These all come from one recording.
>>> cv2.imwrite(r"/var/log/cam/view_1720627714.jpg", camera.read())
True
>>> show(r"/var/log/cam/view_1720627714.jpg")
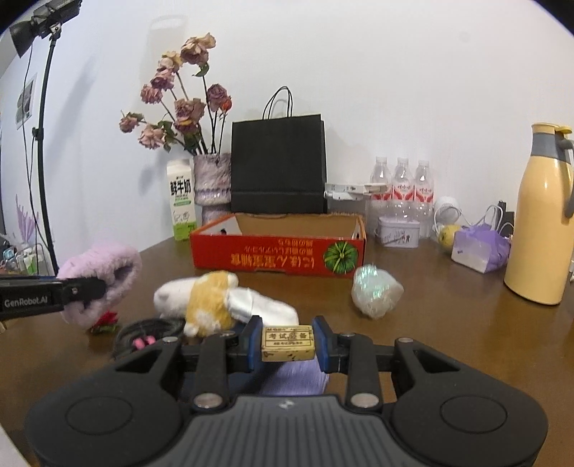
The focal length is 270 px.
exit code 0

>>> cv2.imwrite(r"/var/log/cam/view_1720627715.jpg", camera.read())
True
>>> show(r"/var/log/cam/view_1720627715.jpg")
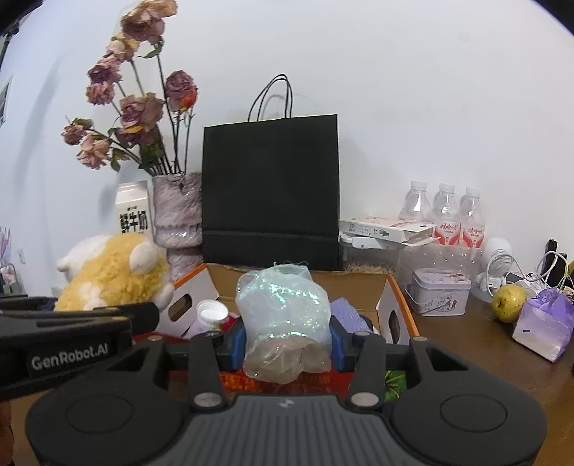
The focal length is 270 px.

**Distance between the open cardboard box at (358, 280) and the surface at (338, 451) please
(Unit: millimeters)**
393

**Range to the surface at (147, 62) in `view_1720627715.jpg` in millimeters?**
499

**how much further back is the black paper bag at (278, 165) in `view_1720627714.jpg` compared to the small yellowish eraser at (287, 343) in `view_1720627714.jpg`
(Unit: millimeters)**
521

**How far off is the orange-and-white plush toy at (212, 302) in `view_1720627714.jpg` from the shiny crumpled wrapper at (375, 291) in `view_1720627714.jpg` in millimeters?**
188

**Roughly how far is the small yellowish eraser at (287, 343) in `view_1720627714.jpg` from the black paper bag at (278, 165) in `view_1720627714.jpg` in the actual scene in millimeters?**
591

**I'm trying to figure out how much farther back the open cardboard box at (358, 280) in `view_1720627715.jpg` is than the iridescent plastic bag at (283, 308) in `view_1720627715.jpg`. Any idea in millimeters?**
296

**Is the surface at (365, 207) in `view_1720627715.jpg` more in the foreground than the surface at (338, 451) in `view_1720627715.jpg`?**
no

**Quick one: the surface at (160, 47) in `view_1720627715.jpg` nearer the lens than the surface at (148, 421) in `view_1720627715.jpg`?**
no

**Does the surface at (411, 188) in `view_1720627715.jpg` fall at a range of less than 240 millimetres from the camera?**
no

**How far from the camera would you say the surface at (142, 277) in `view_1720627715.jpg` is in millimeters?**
144

